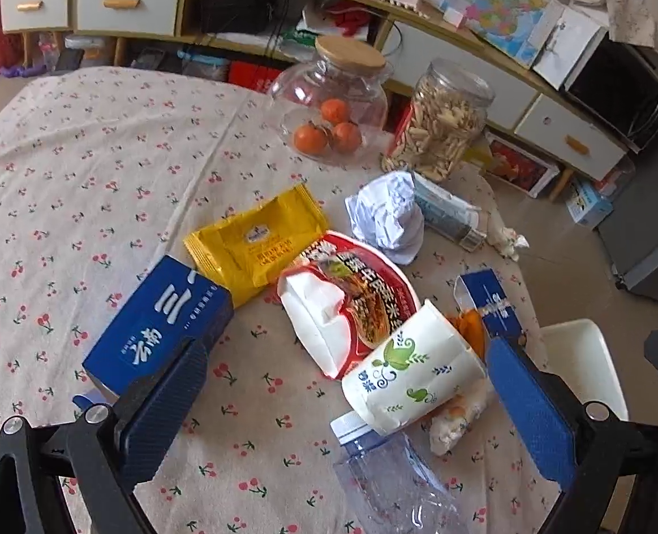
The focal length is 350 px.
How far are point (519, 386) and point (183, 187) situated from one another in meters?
0.328

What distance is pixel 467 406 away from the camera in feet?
0.806

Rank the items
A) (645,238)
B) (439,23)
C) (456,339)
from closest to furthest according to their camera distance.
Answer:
(456,339), (439,23), (645,238)

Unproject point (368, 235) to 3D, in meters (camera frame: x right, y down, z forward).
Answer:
(0.038, -0.030, 0.335)

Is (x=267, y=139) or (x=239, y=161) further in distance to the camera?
(x=267, y=139)

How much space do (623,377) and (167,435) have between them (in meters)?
1.271

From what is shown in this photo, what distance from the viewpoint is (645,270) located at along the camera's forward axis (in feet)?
2.970

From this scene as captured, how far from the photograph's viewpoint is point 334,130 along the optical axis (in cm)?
37.4

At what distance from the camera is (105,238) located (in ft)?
0.879

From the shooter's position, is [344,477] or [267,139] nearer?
[344,477]

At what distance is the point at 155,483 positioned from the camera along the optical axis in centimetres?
18.2

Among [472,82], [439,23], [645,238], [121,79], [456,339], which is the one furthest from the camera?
[645,238]

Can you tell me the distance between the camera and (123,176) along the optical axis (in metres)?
0.306

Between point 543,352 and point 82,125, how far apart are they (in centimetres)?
61.8

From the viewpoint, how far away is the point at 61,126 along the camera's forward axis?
0.315 meters

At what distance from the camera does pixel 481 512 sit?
8.83 inches

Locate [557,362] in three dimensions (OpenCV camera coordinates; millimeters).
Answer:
(431, 191, 545)

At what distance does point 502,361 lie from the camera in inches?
3.84

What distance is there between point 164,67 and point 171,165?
72.5 cm

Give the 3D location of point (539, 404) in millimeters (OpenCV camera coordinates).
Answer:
(53, 37, 73)

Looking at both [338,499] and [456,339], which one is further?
[338,499]

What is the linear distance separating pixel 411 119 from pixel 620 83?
35.56 inches

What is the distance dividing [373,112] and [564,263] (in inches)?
38.99
